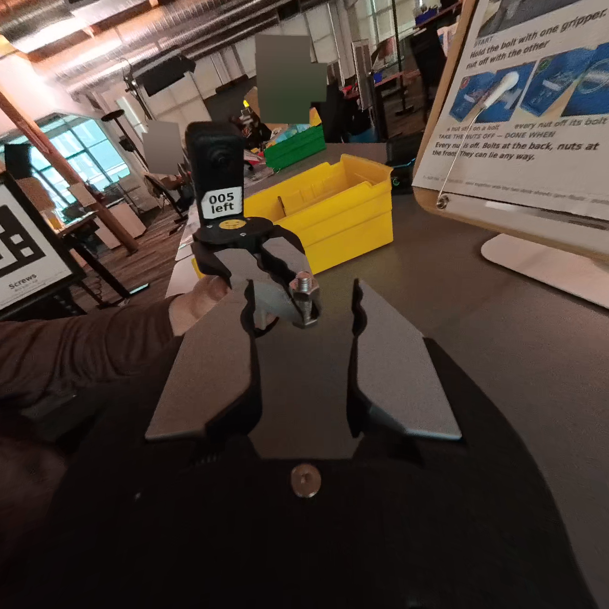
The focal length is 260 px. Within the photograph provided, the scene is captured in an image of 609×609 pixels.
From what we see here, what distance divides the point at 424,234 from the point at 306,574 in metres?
0.400

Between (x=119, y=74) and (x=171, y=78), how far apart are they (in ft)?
18.149

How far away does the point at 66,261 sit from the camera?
0.664 metres

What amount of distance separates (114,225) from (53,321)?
5.089m

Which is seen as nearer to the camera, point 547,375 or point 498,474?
point 498,474

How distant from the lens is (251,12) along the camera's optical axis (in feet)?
16.172

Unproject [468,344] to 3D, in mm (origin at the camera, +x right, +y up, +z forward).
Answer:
(142, -35, 221)

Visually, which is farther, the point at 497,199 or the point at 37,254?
the point at 37,254

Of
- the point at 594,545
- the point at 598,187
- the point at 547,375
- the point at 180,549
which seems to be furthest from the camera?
the point at 547,375

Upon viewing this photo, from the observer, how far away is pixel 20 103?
3930 mm

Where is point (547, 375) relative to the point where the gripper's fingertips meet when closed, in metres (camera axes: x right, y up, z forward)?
(0.173, -0.064, 0.028)

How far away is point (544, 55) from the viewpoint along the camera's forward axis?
17.4 centimetres

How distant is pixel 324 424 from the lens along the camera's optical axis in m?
0.213

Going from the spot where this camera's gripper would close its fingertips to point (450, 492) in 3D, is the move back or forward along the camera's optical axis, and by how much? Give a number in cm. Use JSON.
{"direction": "back", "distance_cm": 10.4}

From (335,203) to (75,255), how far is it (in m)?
5.332

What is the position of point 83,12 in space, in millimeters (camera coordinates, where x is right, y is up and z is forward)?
(-2542, 3369, 2945)

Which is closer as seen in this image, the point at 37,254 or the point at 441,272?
the point at 441,272

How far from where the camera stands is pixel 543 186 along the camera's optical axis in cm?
17.3

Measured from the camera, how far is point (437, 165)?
0.249m

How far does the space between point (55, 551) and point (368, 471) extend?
0.057 metres

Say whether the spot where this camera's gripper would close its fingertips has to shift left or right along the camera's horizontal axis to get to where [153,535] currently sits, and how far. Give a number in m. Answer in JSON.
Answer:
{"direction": "left", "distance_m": 0.025}

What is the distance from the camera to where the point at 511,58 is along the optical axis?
0.631ft

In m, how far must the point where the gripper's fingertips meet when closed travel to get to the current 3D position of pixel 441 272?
0.218

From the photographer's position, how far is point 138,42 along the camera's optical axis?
426.0 centimetres

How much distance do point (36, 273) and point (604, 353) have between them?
100.8 centimetres

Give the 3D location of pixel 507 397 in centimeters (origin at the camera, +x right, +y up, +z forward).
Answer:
(14.3, -6.5, 18.0)

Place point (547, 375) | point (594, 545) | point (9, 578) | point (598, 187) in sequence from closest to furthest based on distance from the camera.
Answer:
1. point (594, 545)
2. point (598, 187)
3. point (547, 375)
4. point (9, 578)
